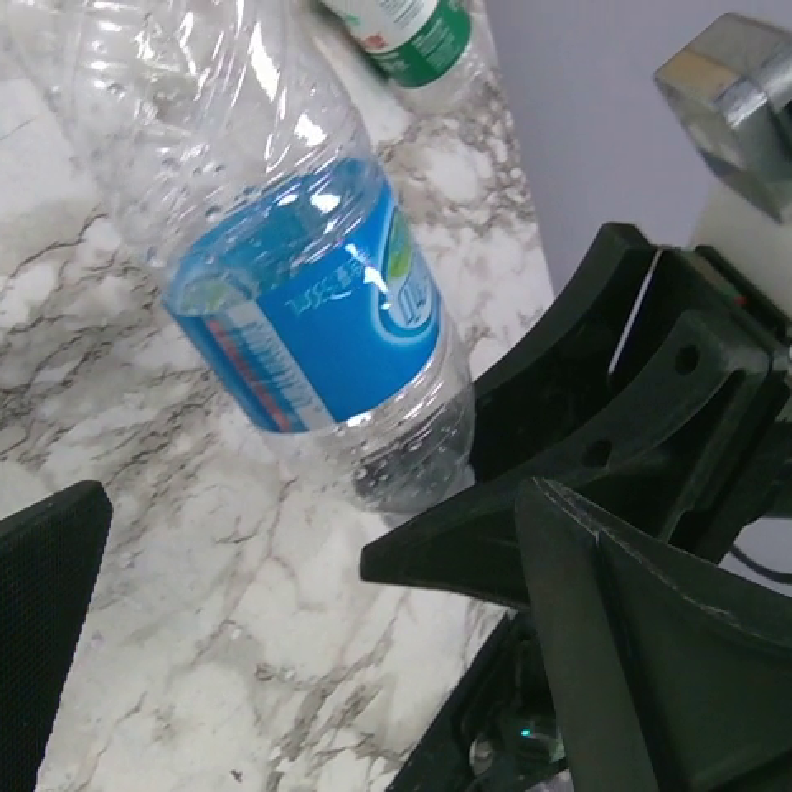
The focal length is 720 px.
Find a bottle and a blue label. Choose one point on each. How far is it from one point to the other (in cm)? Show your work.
Bottle: at (200, 103), depth ≈ 14.7 cm
Blue label: at (315, 342), depth ≈ 15.8 cm
Difference across the image ≈ 5.4 cm
Depth difference = 15.8 - 14.7 = 1.1 cm
Total distance = √(difference across the image² + depth difference²) = √(5.4² + 1.1²) = 5.5 cm
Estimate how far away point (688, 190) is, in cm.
64.0
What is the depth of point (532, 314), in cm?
65.3
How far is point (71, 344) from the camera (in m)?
0.290
